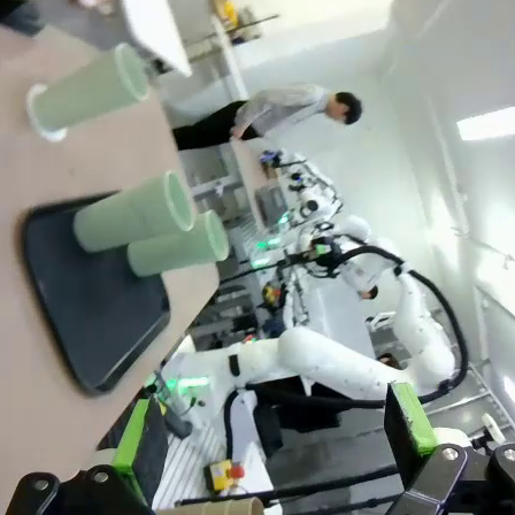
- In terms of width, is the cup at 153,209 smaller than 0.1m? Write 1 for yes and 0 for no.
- 1
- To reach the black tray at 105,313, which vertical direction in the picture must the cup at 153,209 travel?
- down
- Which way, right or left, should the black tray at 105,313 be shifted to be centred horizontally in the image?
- right
